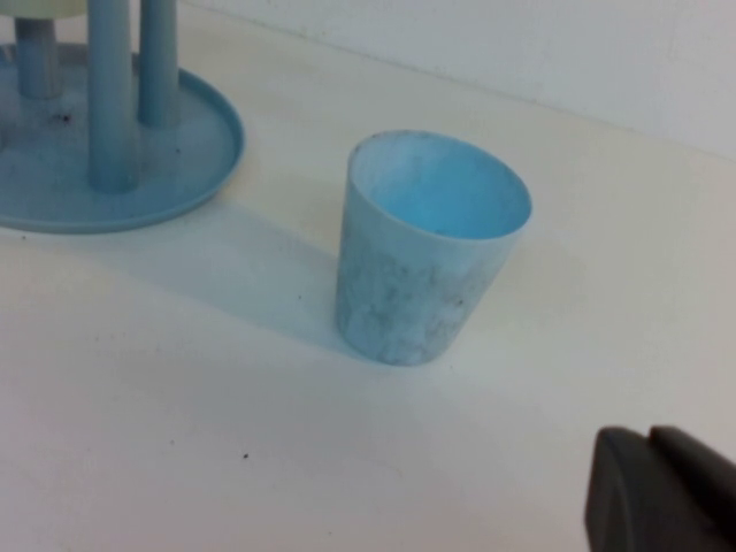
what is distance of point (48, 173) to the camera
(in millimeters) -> Around 375 mm
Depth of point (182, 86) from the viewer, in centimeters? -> Around 47.3 cm
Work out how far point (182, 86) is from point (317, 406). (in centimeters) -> Around 27.3 cm
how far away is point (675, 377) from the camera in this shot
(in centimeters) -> Around 37.4 cm
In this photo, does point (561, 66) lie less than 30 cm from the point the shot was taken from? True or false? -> False
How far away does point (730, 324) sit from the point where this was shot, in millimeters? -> Around 422 mm
